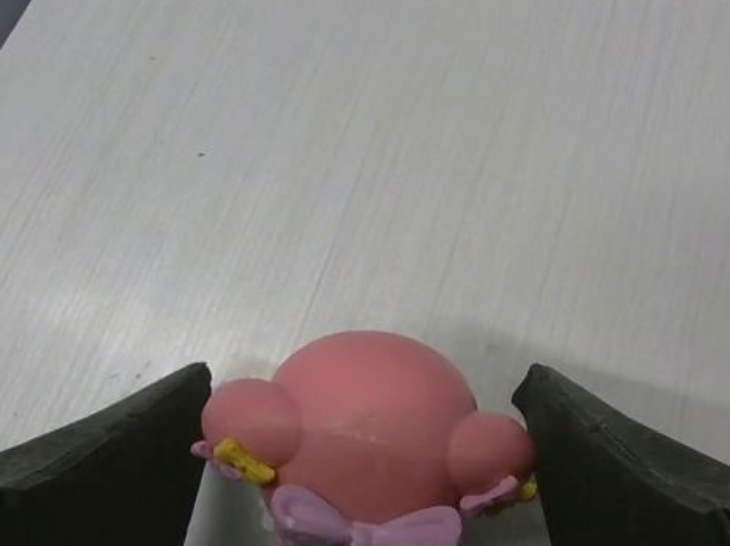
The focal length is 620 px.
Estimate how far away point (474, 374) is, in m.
0.154
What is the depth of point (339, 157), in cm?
17.5
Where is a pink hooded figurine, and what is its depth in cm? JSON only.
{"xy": [368, 444], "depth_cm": 9.8}
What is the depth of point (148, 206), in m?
0.174
